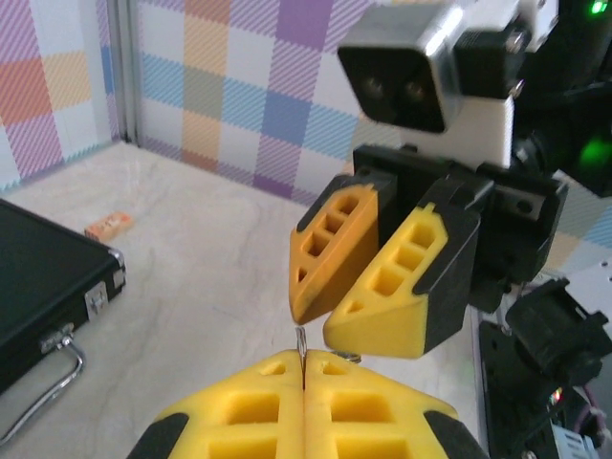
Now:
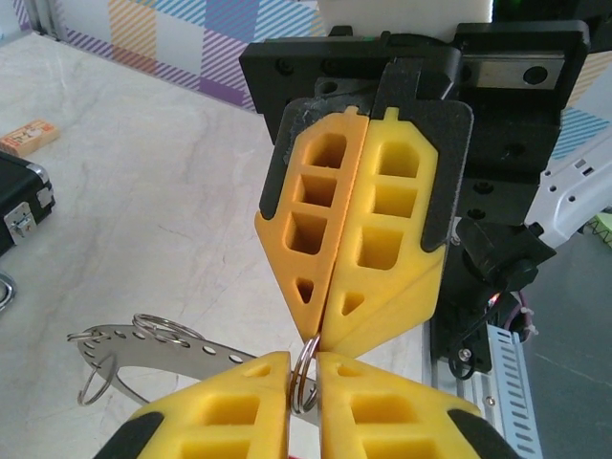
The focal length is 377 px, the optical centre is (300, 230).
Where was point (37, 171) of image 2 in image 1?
[116, 255]
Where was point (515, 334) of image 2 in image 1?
[588, 439]
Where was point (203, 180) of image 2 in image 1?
[255, 265]
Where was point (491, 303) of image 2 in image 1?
[553, 400]
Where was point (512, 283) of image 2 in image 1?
[574, 377]
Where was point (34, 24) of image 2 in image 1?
[123, 135]
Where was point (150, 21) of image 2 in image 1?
[215, 129]
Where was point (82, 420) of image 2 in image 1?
out of view
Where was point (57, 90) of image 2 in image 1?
[135, 187]
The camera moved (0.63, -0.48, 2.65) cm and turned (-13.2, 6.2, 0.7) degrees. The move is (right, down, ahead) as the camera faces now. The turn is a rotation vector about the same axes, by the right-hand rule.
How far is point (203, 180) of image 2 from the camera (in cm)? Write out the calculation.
In image 1: (255, 265)
Lens distortion: small
Without the rotation = (255, 265) rotated by (13.2, -6.2, -0.7) degrees = (212, 178)
Shift in x = 212 - 203 = 9 px, too small to triangulate
Depth ≈ 50.5 cm
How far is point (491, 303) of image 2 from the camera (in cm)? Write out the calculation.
In image 1: (553, 400)
Lens distortion: small
Without the rotation = (553, 400) rotated by (13.2, -6.2, -0.7) degrees = (484, 294)
Shift in y = 294 - 303 = -9 px, too small to triangulate
Depth ≈ 44.5 cm
